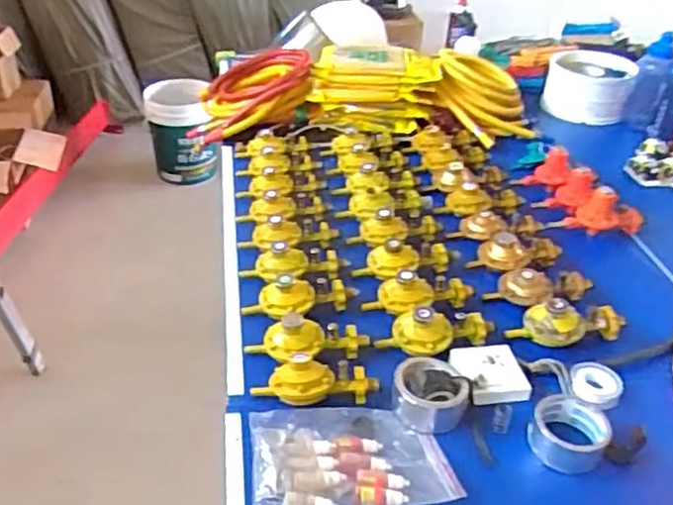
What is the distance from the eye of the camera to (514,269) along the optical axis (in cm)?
112.3

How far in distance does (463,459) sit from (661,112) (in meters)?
1.200

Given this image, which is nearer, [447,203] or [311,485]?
[311,485]

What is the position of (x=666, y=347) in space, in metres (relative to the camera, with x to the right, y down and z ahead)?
(0.502, 0.144, 1.033)

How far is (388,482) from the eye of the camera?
2.542 ft

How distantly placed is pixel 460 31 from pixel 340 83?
2.177ft

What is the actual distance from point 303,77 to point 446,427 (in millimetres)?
1052

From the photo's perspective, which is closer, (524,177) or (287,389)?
(287,389)

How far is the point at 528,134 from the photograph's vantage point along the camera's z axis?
1.660 m

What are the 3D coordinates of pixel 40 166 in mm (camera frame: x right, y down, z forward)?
(-1181, -341, 2581)

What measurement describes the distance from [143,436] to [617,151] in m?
1.472

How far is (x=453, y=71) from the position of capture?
173.2 cm

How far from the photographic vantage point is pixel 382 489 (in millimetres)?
760

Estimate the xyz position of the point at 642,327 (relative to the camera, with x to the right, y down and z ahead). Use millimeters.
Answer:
(485, 118, 1073)

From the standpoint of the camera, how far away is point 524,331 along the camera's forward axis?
1020 mm

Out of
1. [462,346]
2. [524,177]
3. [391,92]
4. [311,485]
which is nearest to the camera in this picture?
[311,485]

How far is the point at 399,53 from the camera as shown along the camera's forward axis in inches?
69.94

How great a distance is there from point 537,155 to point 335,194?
1.705ft

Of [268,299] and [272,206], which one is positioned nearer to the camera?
[268,299]

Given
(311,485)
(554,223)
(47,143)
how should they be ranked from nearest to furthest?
(311,485) < (554,223) < (47,143)

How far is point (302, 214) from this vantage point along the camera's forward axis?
4.178 feet

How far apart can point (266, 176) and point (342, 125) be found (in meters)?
0.360

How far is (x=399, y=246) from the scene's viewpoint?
1.123 metres
